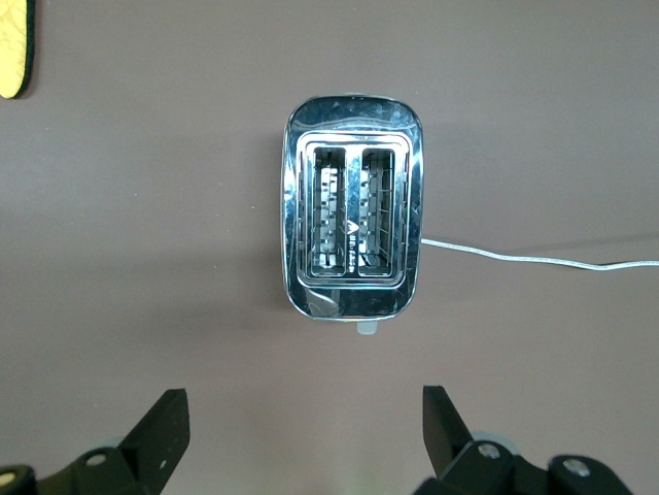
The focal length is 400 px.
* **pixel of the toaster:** 352,222
